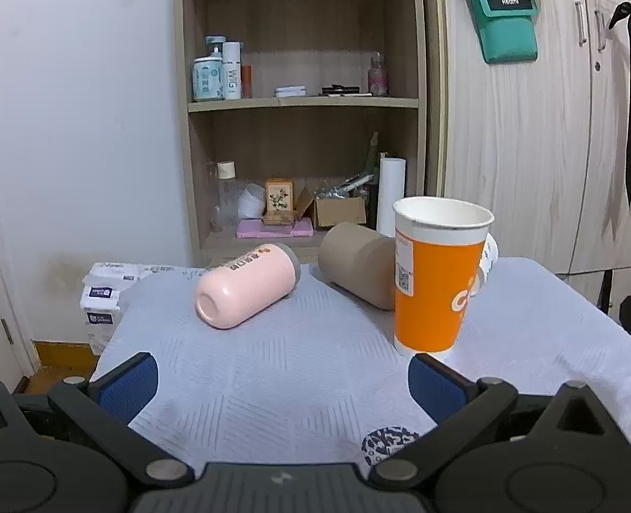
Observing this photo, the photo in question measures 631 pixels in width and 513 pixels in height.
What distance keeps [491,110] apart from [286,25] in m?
0.557

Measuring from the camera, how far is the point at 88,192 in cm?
106.4

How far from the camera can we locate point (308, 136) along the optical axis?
3.301 feet

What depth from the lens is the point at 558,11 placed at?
59.2 cm

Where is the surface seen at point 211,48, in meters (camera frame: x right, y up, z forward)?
(-0.211, 0.445, 0.730)

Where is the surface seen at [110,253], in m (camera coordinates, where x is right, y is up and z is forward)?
(-0.663, 0.013, 1.150)

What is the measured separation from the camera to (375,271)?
40.5 cm

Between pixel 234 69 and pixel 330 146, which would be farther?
pixel 330 146

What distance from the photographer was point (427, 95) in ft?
2.380

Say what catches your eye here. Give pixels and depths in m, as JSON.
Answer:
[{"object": "orange paper cup", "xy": [437, 277], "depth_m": 0.303}, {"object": "tan cup", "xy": [357, 261], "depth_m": 0.420}, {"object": "pink cup", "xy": [244, 284], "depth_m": 0.378}, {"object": "grey-clothed table", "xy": [274, 372], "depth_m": 0.327}]

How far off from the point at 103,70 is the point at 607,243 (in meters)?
1.467

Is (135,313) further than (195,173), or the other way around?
(195,173)

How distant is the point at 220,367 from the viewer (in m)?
0.328

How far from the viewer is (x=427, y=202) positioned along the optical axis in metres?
0.349

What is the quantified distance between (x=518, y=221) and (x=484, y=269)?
1.356 feet

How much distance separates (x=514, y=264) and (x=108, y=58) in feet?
3.727

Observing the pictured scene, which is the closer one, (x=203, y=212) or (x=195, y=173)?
(x=195, y=173)

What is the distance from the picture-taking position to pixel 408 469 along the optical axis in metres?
0.060
